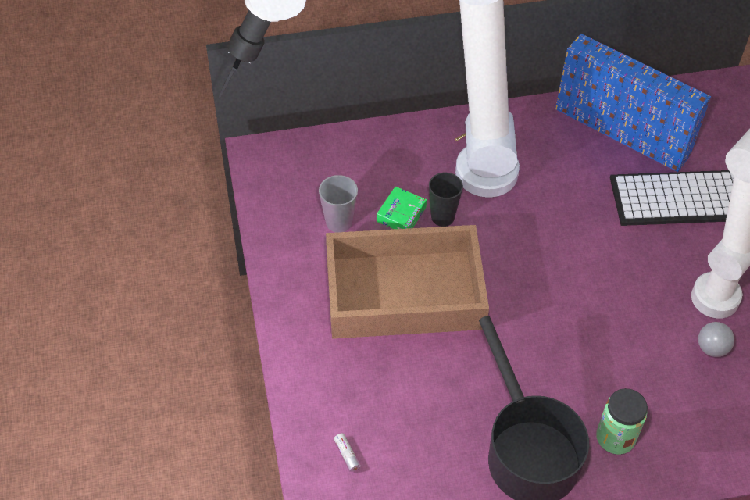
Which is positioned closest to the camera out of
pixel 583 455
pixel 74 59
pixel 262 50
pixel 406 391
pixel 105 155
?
pixel 583 455

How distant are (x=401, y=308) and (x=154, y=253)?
4.000 ft

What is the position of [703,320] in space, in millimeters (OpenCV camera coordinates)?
(646, 139, 2281)

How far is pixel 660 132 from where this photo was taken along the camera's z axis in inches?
96.66

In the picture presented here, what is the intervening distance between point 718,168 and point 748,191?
19.88 inches

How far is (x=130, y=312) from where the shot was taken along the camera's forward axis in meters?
3.105

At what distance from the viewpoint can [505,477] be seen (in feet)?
6.618

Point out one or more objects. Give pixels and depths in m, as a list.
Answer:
- pot (533,438): 2.122 m
- ball (716,339): 2.184 m

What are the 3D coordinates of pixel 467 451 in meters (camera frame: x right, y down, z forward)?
(0.168, 0.366, 2.110)

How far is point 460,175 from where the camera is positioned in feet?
8.047

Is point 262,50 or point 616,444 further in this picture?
point 262,50

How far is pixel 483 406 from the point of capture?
216.4cm

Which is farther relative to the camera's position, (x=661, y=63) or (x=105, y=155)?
(x=105, y=155)

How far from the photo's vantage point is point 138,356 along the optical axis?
119.06 inches

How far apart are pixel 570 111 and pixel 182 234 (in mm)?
1217

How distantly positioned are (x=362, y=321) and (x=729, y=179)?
87.2cm

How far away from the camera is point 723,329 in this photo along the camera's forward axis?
2.191 metres

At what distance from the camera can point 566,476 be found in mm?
2078
